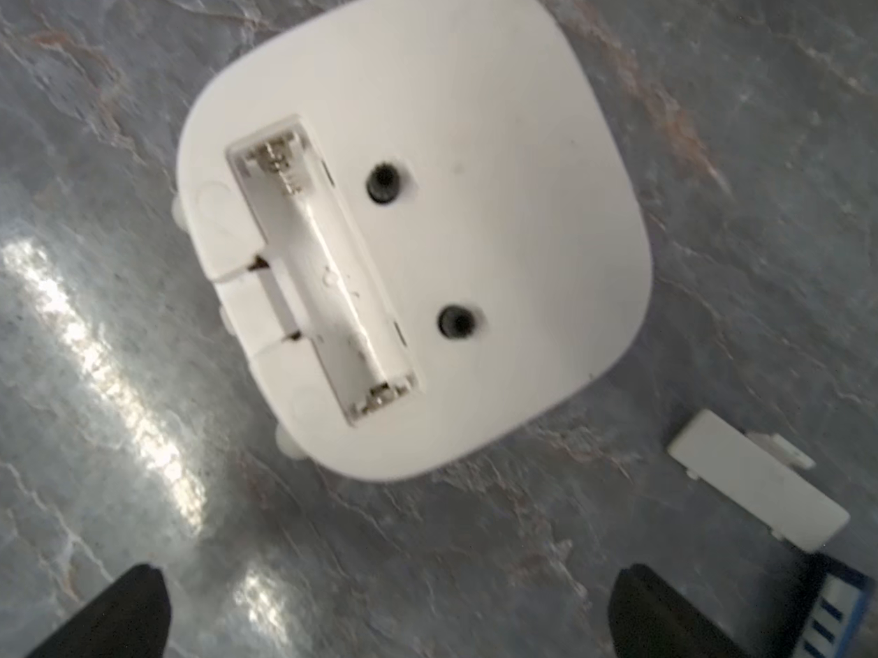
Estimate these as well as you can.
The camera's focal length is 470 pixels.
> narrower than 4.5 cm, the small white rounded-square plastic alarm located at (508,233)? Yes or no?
No.
